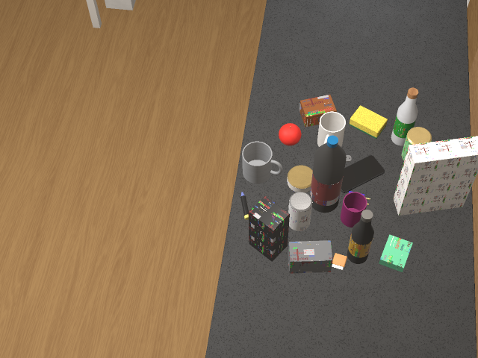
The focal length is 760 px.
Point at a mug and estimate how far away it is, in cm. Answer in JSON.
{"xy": [352, 208], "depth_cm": 226.8}
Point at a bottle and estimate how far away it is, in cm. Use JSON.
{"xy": [405, 118], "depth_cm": 227.9}
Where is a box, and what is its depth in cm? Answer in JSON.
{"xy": [268, 228], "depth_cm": 203.8}
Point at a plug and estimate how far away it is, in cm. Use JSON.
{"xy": [339, 262], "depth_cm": 216.6}
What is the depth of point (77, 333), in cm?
295.3
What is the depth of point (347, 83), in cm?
253.5
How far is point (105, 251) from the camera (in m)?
3.15
